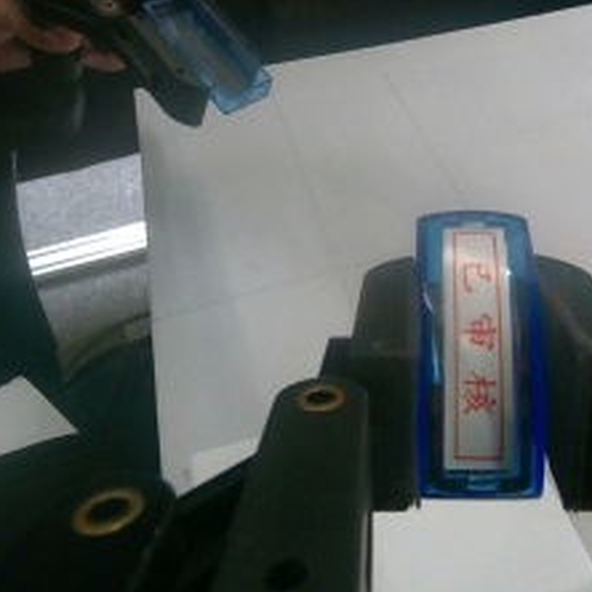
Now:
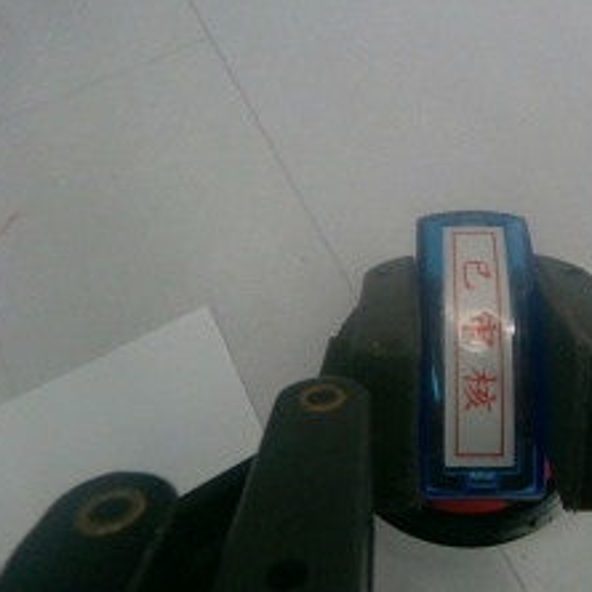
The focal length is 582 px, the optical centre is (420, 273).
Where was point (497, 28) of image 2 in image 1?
out of view
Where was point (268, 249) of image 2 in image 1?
hidden
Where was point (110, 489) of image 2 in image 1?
on the gripper
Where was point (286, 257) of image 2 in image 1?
hidden
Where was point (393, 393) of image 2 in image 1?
on the gripper
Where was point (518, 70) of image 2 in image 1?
out of view
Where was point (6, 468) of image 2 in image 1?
hidden
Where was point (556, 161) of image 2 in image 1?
out of view
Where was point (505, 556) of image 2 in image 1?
out of view
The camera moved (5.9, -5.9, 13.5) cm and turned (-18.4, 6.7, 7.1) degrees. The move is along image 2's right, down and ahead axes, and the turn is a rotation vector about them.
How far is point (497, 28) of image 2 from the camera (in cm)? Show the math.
In image 1: out of view, so can't triangulate
Depth by eye ≈ 20.4 cm
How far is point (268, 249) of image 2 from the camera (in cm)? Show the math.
In image 1: hidden, so can't triangulate
Depth by eye ≈ 17.0 cm
